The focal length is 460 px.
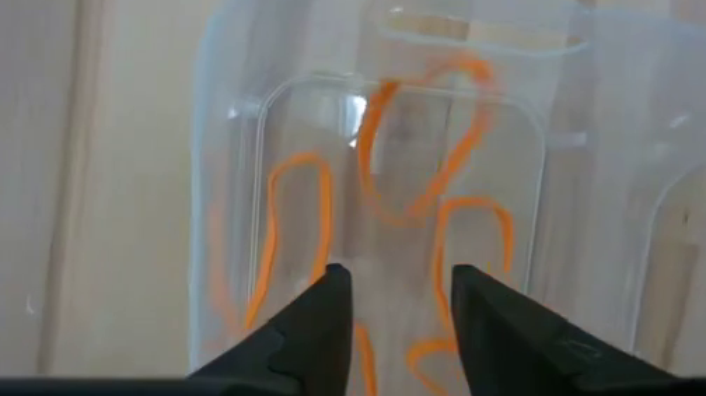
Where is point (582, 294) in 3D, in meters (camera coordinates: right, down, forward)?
(0.108, 0.045, 0.209)

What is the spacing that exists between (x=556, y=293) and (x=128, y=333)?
184 millimetres

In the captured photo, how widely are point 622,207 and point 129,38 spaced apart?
0.719ft

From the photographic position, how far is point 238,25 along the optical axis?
0.558 feet

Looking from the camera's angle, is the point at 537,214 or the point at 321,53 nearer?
the point at 321,53

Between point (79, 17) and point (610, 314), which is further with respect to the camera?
point (610, 314)

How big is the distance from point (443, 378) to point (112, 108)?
6.79 inches

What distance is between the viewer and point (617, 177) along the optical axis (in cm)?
20.5

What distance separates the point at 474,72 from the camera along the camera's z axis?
187 mm

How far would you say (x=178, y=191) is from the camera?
6.82 inches

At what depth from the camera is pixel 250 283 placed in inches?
7.15

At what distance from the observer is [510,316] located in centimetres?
7.6

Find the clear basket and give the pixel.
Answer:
(247, 130)

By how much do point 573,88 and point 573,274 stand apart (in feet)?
0.28

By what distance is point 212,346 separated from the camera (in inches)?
7.19

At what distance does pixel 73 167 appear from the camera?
166 mm

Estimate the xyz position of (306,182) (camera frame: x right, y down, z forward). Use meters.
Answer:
(-0.018, -0.006, 0.180)
